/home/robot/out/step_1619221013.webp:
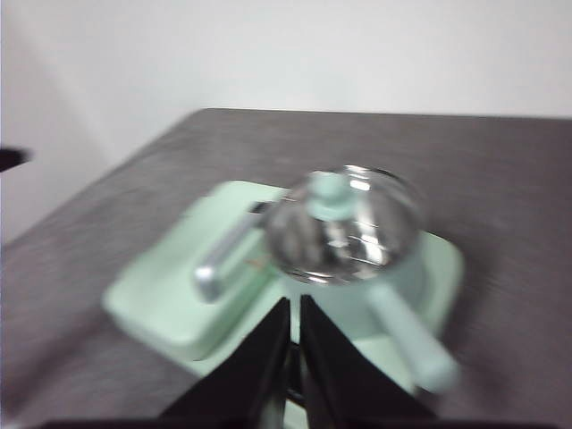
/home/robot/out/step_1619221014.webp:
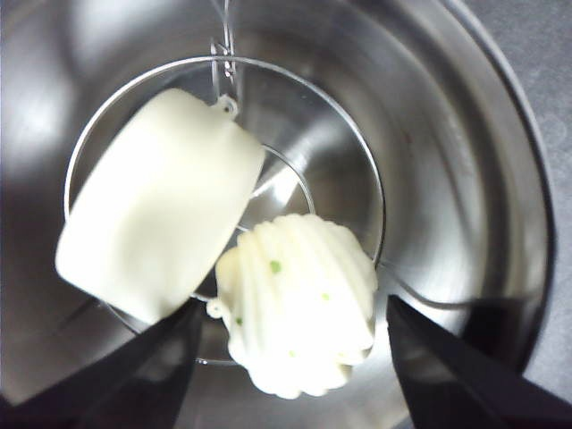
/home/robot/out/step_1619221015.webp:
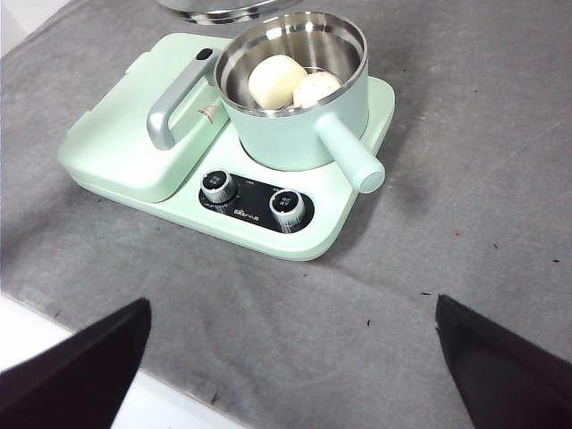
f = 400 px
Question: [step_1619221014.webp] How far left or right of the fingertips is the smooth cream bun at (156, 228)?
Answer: Left by 35mm.

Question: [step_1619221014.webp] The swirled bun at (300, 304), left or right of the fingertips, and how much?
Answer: Right by 1mm.

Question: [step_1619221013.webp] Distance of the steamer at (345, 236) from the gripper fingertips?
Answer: 285mm.

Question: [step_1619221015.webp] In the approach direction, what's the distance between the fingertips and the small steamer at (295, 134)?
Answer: 285mm.

